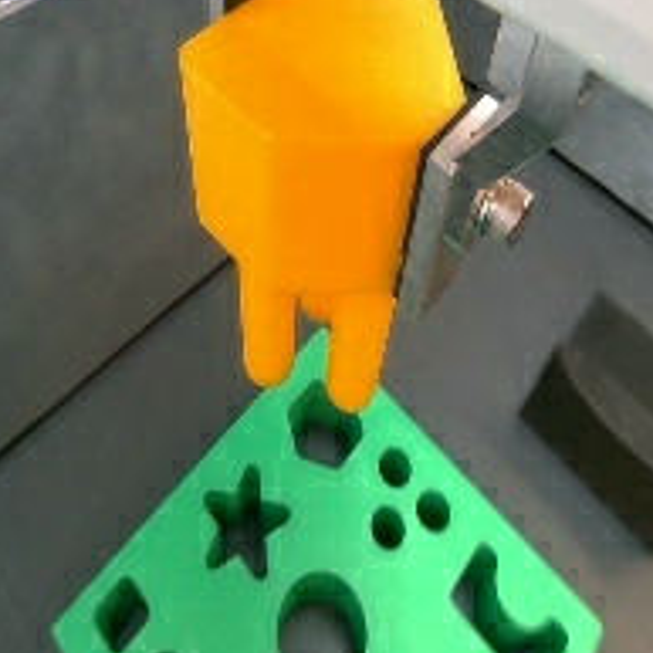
Depth to the surface at 624,59, please. Answer: approximately 2.6 in
Is the surface at 522,333 farther from the camera than the surface at 120,566, or is it the other way around? Answer: the surface at 522,333
Need depth of the surface at 306,505 from the camera. Answer: approximately 13.5 in
